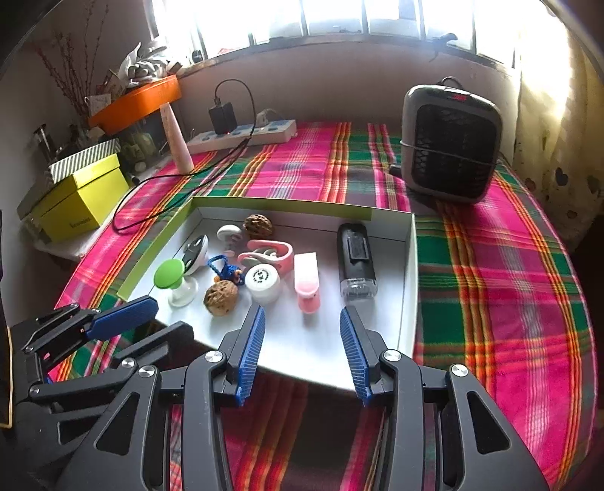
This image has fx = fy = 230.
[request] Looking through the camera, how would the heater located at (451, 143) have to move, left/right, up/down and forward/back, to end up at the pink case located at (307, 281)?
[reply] 15.3 cm to the left, then 13.4 cm down, then 2.1 cm back
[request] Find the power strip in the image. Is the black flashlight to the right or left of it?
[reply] right
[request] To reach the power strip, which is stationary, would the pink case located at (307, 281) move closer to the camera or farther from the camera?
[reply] farther
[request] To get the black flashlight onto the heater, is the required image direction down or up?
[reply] up
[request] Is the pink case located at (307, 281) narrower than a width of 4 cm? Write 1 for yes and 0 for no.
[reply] 1
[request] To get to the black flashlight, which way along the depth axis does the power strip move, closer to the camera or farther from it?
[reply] closer
